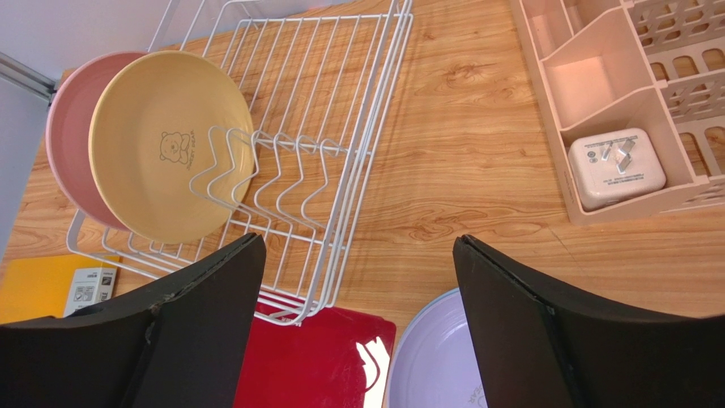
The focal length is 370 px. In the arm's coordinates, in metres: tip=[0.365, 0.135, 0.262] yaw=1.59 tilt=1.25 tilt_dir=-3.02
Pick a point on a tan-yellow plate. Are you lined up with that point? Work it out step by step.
Tan-yellow plate: pixel (172, 97)
Spot straight below the gripper: (433, 300)
Error right in the picture ≈ -0.233 m
Error up in the picture ≈ 0.200 m
Picture right, in the arm's axes = (cos(yaw), sin(yaw)) = (cos(1.59), sin(1.59)) = (-0.019, 1.000)
Picture up, in the arm's axes = (-sin(yaw), cos(yaw)) = (-1.000, -0.019)
Move = error right * picture right + error up * picture up = -0.233 * (-0.019, 1.000) + 0.200 * (-1.000, -0.019) = (-0.196, -0.237) m
New position = tip + move = (0.365, 0.135) + (-0.196, -0.237) = (0.169, -0.102) m
Distance to move = sqrt((-0.196)^2 + (-0.237)^2) = 0.308 m
Lined up (within 0.02 m)? 0.308 >= 0.02, so no
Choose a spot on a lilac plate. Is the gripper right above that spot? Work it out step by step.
Lilac plate: pixel (434, 380)
Spot straight below the gripper: (433, 300)
Error right in the picture ≈ -0.003 m
Error up in the picture ≈ -0.073 m
Picture right, in the arm's axes = (cos(yaw), sin(yaw)) = (cos(1.59), sin(1.59)) = (-0.019, 1.000)
Picture up, in the arm's axes = (-sin(yaw), cos(yaw)) = (-1.000, -0.019)
Move = error right * picture right + error up * picture up = -0.003 * (-0.019, 1.000) + (-0.073) * (-1.000, -0.019) = (0.073, -0.002) m
New position = tip + move = (0.365, 0.135) + (0.073, -0.002) = (0.438, 0.133) m
Distance to move = sqrt(0.073^2 + (-0.002)^2) = 0.073 m
Lined up (within 0.02 m)? 0.073 >= 0.02, so no
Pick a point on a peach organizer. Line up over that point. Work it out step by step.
Peach organizer: pixel (625, 60)
Spot straight below the gripper: (433, 300)
Error right in the picture ≈ 0.192 m
Error up in the picture ≈ 0.189 m
Picture right, in the arm's axes = (cos(yaw), sin(yaw)) = (cos(1.59), sin(1.59)) = (-0.019, 1.000)
Picture up, in the arm's axes = (-sin(yaw), cos(yaw)) = (-1.000, -0.019)
Move = error right * picture right + error up * picture up = 0.192 * (-0.019, 1.000) + 0.189 * (-1.000, -0.019) = (-0.193, 0.188) m
New position = tip + move = (0.365, 0.135) + (-0.193, 0.188) = (0.172, 0.323) m
Distance to move = sqrt((-0.193)^2 + 0.188^2) = 0.269 m
Lined up to begin with (within 0.02 m)? 0.269 >= 0.02, so no
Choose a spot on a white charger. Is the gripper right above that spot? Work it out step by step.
White charger: pixel (613, 157)
Spot straight below the gripper: (433, 300)
Error right in the picture ≈ 0.164 m
Error up in the picture ≈ 0.101 m
Picture right, in the arm's axes = (cos(yaw), sin(yaw)) = (cos(1.59), sin(1.59)) = (-0.019, 1.000)
Picture up, in the arm's axes = (-sin(yaw), cos(yaw)) = (-1.000, -0.019)
Move = error right * picture right + error up * picture up = 0.164 * (-0.019, 1.000) + 0.101 * (-1.000, -0.019) = (-0.104, 0.162) m
New position = tip + move = (0.365, 0.135) + (-0.104, 0.162) = (0.261, 0.297) m
Distance to move = sqrt((-0.104)^2 + 0.162^2) = 0.193 m
Lined up (within 0.02 m)? 0.193 >= 0.02, so no
